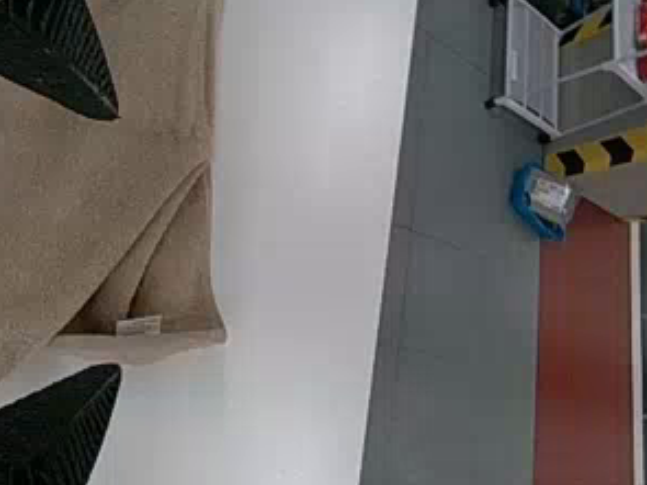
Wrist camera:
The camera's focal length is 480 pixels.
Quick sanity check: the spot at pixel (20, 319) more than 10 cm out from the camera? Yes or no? Yes
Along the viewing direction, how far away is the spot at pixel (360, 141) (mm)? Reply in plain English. Looking through the camera, the spot at pixel (360, 141) is about 479 mm away.
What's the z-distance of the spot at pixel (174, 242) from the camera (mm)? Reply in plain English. The camera is separated from the spot at pixel (174, 242) by 346 mm.
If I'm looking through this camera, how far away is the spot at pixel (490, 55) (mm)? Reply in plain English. The camera sees the spot at pixel (490, 55) at a depth of 2100 mm.
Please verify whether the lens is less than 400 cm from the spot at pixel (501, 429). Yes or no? Yes
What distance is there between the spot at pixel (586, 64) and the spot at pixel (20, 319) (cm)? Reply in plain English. The spot at pixel (20, 319) lies at a distance from the spot at pixel (586, 64) of about 248.6 cm.
